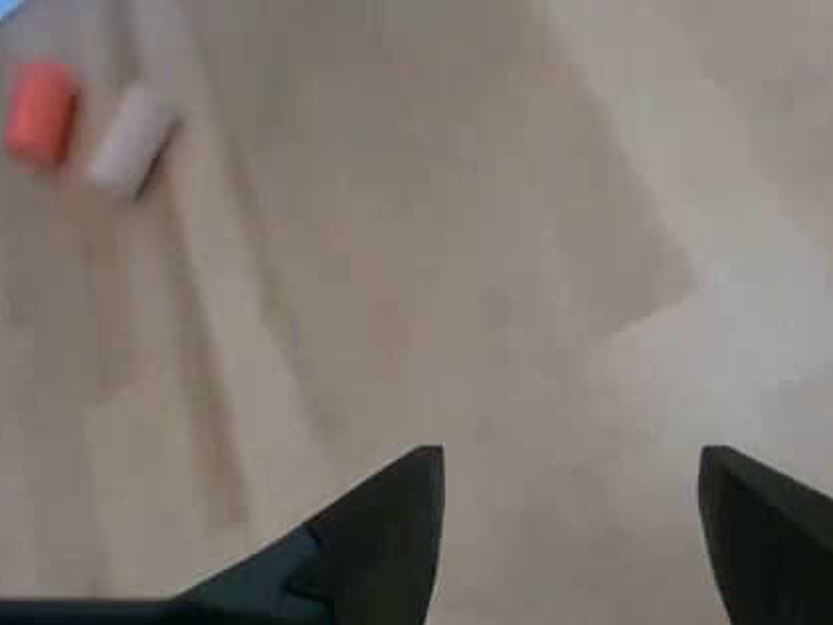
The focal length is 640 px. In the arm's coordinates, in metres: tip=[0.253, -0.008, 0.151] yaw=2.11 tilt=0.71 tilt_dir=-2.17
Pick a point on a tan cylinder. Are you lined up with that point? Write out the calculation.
Tan cylinder: pixel (137, 135)
Spot straight below the gripper: (677, 511)
Gap right in the image ≈ -0.287 m
Gap up in the image ≈ 0.212 m
Image right, in the arm's axes = (cos(yaw), sin(yaw)) = (cos(2.11), sin(2.11)) = (-0.513, 0.858)
Image up, in the arm's axes = (-sin(yaw), cos(yaw)) = (-0.858, -0.513)
Move = gap right × image right + gap up × image up = -0.287 × (-0.513, 0.858) + 0.212 × (-0.858, -0.513) = (-0.035, -0.355) m
Target = tip + move = (0.253, -0.008) + (-0.035, -0.355) = (0.218, -0.363) m
Length of the move = √((-0.035)² + (-0.355)²) = 0.357 m
Lined up (within 0.02 m)? 0.357 ≥ 0.02, so no
